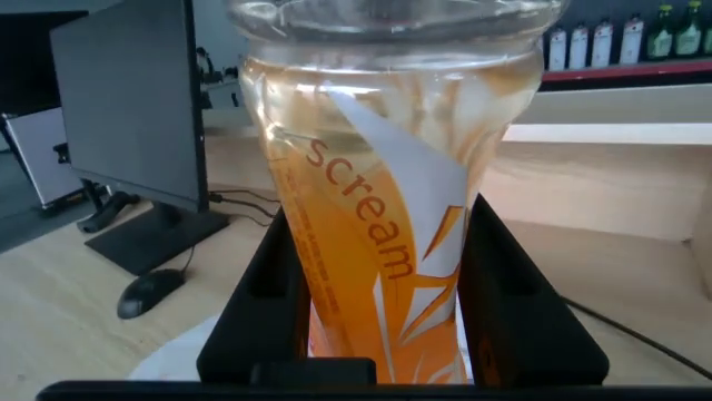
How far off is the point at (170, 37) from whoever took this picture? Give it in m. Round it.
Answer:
Close to 0.43 meters.
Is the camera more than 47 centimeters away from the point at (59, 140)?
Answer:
Yes
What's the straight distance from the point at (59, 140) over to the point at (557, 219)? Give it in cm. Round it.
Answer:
Around 121 centimeters, point to point.
